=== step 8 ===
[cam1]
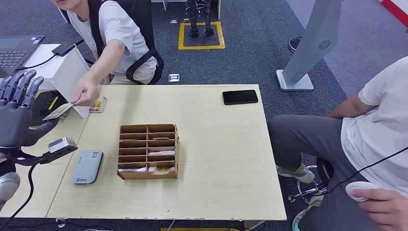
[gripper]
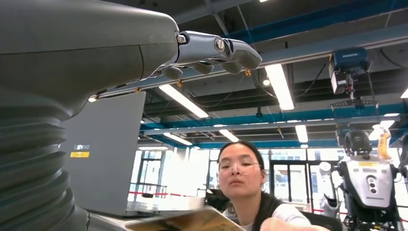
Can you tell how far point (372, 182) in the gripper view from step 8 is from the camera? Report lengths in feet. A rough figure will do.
5 feet.
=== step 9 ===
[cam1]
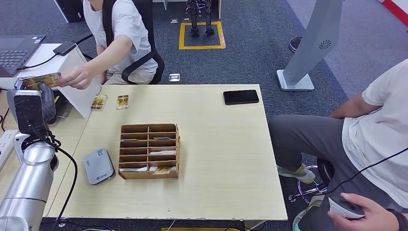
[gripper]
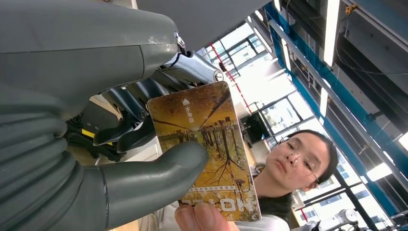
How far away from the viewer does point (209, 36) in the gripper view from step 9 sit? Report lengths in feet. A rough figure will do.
1 foot.
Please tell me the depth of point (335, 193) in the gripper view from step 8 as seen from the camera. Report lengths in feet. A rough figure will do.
5 feet.
